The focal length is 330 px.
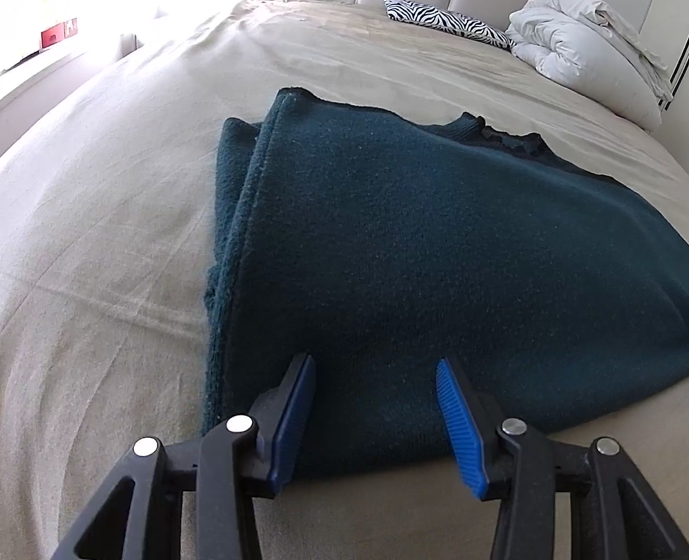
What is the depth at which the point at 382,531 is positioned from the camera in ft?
0.263

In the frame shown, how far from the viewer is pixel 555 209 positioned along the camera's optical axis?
186 millimetres

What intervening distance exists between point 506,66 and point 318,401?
1008 millimetres

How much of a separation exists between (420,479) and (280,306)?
7.7 centimetres

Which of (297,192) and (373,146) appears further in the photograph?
(373,146)

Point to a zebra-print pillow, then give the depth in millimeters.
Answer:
[449, 18], 947 millimeters

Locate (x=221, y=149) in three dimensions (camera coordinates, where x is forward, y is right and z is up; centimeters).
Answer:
(18.0, -7.6, 7.8)

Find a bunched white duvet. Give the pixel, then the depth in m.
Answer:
(584, 43), 0.620 m

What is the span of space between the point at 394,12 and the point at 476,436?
4.583 feet

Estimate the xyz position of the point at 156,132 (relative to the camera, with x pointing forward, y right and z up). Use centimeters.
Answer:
(19.3, -13.7, 10.3)

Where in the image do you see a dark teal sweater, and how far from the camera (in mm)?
(454,248), 148 mm

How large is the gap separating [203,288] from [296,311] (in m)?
0.041

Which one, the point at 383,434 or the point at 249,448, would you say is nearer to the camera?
the point at 249,448

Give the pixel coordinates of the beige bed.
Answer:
[76, 281]

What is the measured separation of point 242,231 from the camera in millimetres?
129

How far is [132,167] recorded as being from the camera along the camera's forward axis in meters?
0.165

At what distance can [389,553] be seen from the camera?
75 millimetres

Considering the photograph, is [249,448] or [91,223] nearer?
[249,448]

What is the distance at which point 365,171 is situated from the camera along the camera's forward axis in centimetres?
16.9

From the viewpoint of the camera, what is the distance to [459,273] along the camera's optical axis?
14.1cm

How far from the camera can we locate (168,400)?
95 millimetres
